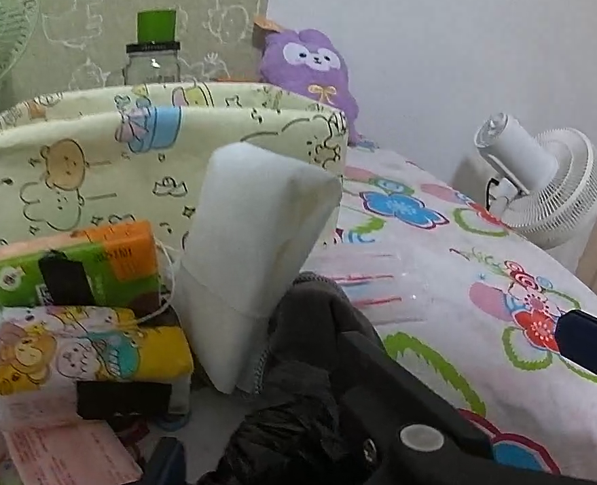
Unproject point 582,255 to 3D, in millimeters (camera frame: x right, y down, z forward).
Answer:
(895, -15, 1110)

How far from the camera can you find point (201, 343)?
150 mm

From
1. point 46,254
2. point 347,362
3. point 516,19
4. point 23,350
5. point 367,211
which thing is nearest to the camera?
point 347,362

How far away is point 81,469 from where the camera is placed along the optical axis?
10.6 centimetres

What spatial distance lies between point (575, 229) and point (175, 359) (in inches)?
29.88

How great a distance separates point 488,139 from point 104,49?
669mm

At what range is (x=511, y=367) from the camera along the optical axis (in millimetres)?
191

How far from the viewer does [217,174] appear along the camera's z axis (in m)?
0.161

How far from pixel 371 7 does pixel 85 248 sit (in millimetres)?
710

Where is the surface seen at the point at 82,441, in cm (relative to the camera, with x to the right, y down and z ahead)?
(-7.3, 6.4, 11.5)

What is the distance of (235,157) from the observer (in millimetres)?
159

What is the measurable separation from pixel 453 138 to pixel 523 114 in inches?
8.87

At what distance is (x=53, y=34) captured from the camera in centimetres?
51.8

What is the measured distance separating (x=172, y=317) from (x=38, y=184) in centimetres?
8.8

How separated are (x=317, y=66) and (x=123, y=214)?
483 mm

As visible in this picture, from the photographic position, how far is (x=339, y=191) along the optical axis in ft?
0.445

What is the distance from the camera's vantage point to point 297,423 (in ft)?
0.323

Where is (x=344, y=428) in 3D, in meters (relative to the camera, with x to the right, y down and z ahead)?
(0.009, 0.036, 0.075)

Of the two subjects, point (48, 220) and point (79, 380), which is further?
point (48, 220)

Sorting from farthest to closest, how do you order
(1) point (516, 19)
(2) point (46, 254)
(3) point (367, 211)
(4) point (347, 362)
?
(1) point (516, 19) → (3) point (367, 211) → (2) point (46, 254) → (4) point (347, 362)

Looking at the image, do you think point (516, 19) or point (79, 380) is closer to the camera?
point (79, 380)

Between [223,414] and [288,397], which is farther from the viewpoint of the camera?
[223,414]

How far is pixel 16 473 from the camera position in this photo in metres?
0.107
